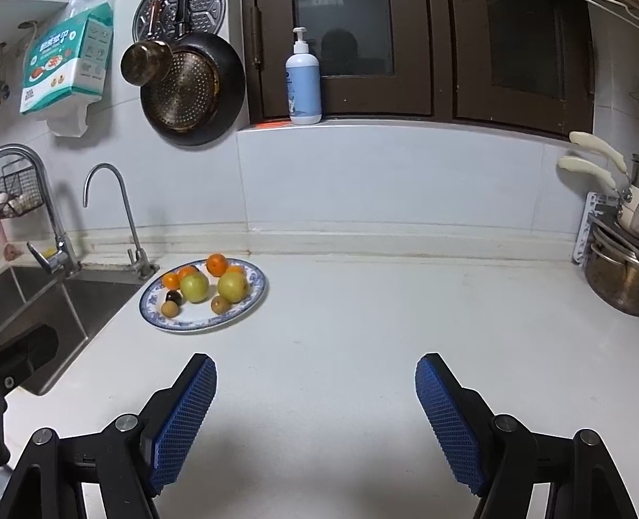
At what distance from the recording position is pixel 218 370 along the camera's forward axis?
0.372 m

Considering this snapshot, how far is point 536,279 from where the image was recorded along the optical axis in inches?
20.45

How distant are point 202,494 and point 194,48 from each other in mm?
640

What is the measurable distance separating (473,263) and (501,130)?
278mm

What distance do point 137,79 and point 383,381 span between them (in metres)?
0.617

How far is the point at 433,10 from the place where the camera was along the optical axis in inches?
18.03

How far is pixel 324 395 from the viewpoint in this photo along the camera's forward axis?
0.336m

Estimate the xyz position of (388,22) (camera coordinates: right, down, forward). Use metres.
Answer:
(0.135, -0.462, 0.494)

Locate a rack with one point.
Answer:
[625,243]

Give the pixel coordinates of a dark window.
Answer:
(416,12)

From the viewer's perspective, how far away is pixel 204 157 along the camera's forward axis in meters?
0.593

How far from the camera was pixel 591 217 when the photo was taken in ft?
1.587

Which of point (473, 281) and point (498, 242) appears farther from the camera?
point (498, 242)

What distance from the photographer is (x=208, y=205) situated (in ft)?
2.109

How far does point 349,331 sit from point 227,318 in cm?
17.3

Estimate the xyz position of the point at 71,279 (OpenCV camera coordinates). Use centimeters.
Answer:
(-62.4, 4.6, 63.8)

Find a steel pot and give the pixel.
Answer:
[620,279]

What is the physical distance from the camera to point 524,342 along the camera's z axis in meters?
0.378

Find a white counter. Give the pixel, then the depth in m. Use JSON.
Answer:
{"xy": [363, 326], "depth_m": 0.440}

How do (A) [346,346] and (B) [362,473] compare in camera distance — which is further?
(A) [346,346]

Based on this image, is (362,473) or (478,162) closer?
(362,473)
